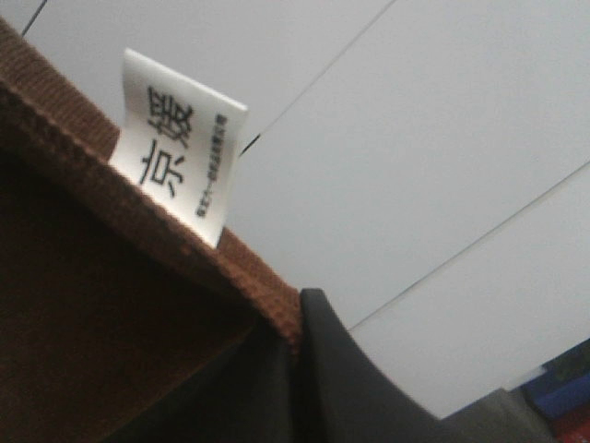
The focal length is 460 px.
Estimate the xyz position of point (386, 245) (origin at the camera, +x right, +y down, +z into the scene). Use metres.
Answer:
(0.142, 0.061, 0.716)

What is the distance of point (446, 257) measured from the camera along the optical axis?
2.317 feet

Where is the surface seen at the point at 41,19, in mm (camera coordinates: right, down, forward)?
(-386, -282, 707)

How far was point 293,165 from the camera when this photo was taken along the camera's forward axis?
705 millimetres

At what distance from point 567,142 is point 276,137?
406 mm

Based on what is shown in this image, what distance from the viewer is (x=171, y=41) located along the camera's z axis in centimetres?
68.7

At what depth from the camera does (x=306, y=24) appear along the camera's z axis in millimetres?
654

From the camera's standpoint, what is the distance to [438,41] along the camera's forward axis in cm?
63.4

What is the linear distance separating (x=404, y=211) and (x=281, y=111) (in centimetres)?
23.8

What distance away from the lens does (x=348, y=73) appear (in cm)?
65.9

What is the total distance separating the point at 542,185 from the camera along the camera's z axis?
65.6 cm

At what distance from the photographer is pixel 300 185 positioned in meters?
0.712

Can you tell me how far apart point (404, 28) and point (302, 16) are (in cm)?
14.2

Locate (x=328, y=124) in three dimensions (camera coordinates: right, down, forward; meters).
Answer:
(0.049, -0.120, 0.680)

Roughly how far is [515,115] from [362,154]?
0.213 m

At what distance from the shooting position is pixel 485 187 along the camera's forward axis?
2.198ft

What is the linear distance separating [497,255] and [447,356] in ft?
0.618

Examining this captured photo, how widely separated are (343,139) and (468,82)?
0.615ft
